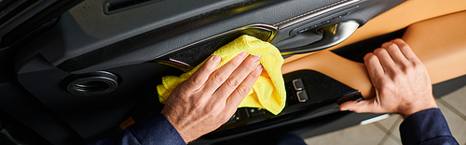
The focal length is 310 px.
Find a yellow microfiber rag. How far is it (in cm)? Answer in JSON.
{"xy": [261, 88], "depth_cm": 55.6}
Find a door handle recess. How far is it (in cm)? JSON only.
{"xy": [327, 37], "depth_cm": 59.2}
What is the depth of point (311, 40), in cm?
62.1
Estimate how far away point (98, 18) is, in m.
0.427
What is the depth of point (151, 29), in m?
0.427
